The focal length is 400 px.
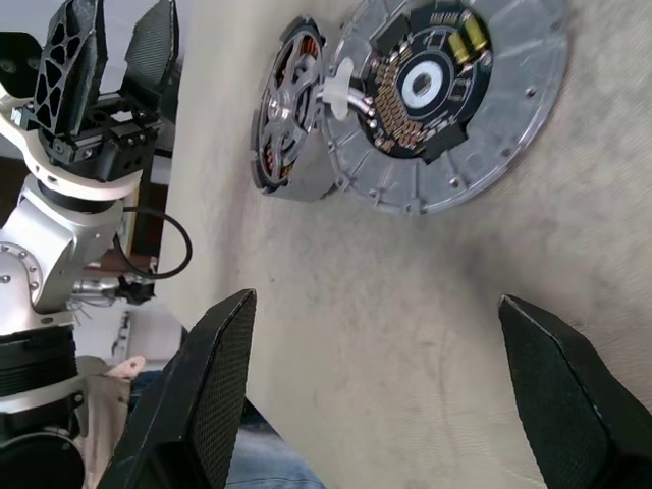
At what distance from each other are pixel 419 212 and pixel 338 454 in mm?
128

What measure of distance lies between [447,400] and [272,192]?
14.7 centimetres

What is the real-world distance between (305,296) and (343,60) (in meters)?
0.130

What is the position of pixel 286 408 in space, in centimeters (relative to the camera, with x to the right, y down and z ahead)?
(-2.1, 10.1, 24.5)

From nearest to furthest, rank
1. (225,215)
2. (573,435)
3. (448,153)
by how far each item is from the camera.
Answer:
(573,435), (448,153), (225,215)

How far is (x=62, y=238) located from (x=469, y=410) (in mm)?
246

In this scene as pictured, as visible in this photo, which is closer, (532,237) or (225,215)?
(532,237)

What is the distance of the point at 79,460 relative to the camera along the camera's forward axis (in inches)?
10.29

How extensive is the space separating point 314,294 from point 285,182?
0.215 feet

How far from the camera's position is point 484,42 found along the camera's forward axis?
0.414ft

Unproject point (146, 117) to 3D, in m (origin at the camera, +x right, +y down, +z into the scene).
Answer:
(-0.106, -0.075, 0.240)

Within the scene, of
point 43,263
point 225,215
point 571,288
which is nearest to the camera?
point 571,288

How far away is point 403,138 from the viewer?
6.10 inches

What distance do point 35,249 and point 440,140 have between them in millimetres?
247

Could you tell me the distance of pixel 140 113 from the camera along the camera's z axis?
9.40 inches

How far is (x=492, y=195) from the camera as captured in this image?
0.435 ft

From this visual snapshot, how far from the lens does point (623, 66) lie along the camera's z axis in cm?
10.2

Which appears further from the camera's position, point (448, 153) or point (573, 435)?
point (448, 153)

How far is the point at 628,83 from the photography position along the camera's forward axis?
0.101 meters

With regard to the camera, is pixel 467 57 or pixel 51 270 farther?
pixel 51 270

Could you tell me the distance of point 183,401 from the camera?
0.064 m

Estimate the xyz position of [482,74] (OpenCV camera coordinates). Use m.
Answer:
(0.051, -0.053, 0.127)

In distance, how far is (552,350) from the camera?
0.078 m
